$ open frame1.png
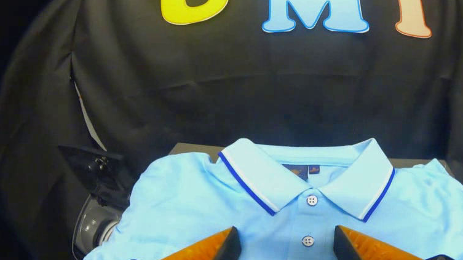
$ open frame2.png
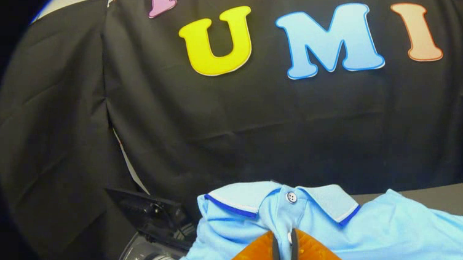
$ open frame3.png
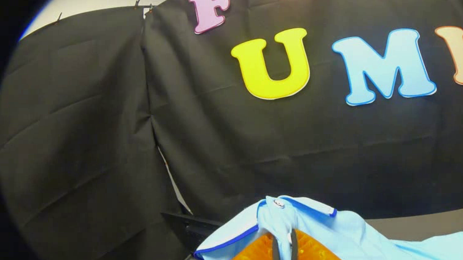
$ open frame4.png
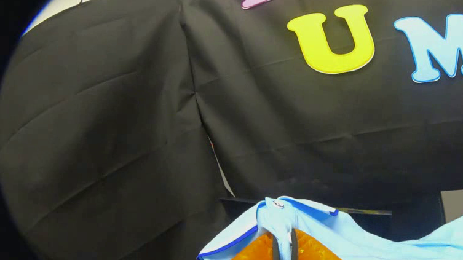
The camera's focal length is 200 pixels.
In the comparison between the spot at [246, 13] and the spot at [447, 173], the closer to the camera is the spot at [447, 173].
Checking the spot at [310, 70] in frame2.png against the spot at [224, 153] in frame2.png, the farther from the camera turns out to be the spot at [224, 153] in frame2.png.
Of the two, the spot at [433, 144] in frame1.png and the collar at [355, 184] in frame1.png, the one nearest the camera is the collar at [355, 184] in frame1.png.
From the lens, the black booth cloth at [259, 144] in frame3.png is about 83.3cm away.
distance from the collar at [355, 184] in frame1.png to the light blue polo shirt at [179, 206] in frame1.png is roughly 16.2cm
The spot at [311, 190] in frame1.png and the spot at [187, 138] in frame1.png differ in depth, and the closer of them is the spot at [311, 190] in frame1.png.
